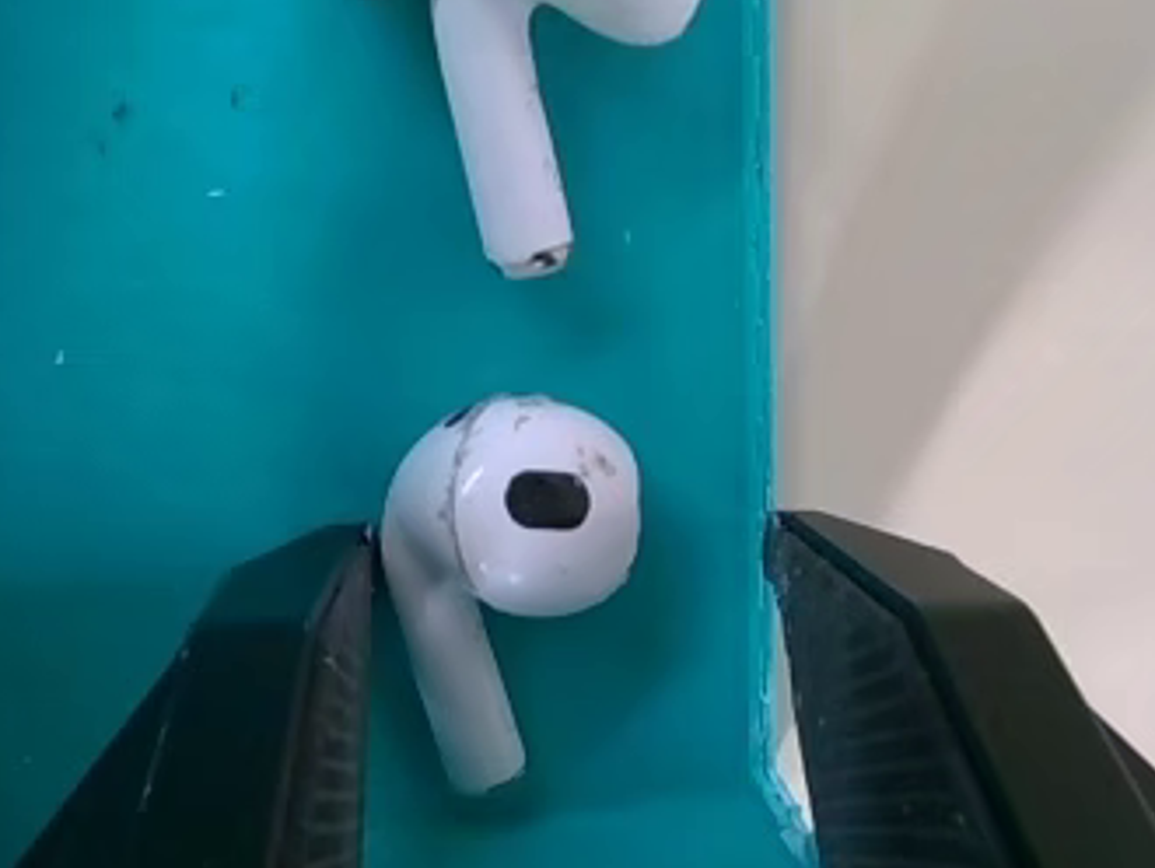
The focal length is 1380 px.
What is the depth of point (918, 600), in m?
0.077
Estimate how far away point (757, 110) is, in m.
0.112
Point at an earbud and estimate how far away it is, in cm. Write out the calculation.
Pixel: (516, 502)
Opposite edges: (420, 694), (573, 410)
Size in the image = sqrt((573 - 420)**2 + (694 - 410)**2) = 323 px
Actual size ~ 2.6 cm
Depth = focal length * actual size / size in the image = 1380 * 2.6 / 323 = 11.1 cm
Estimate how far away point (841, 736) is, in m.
0.086
